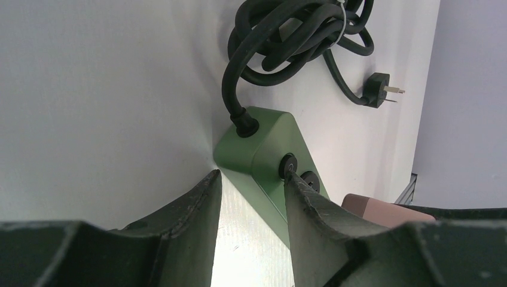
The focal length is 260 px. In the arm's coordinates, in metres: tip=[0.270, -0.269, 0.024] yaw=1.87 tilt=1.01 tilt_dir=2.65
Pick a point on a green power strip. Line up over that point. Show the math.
Green power strip: at (249, 156)
Going straight down, the gripper lands at: (252, 174)
Error right in the picture ≈ -0.009 m
Error up in the picture ≈ 0.014 m
Picture right, in the arm's axes = (cos(yaw), sin(yaw)) = (cos(1.87), sin(1.87)) = (-0.295, 0.956)
Picture up, in the arm's axes = (-sin(yaw), cos(yaw)) = (-0.956, -0.295)
Move = error right × picture right + error up × picture up = -0.009 × (-0.295, 0.956) + 0.014 × (-0.956, -0.295) = (-0.011, -0.013) m
Target = tip + move = (0.270, -0.269) + (-0.011, -0.013) = (0.259, -0.282) m
Length of the move = √((-0.011)² + (-0.013)²) = 0.017 m
Lined up before moving (within 0.02 m)? 0.017 < 0.02, so yes
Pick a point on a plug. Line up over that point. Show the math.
Plug: at (375, 88)
Going straight down, the gripper lands at: (252, 174)
Error right in the picture ≈ 0.209 m
Error up in the picture ≈ 0.044 m
Picture right, in the arm's axes = (cos(yaw), sin(yaw)) = (cos(1.87), sin(1.87)) = (-0.295, 0.956)
Picture up, in the arm's axes = (-sin(yaw), cos(yaw)) = (-0.956, -0.295)
Move = error right × picture right + error up × picture up = 0.209 × (-0.295, 0.956) + 0.044 × (-0.956, -0.295) = (-0.104, 0.187) m
Target = tip + move = (0.270, -0.269) + (-0.104, 0.187) = (0.166, -0.082) m
Length of the move = √((-0.104)² + 0.187²) = 0.214 m
Lined up before moving (within 0.02 m)? 0.214 ≥ 0.02, so no
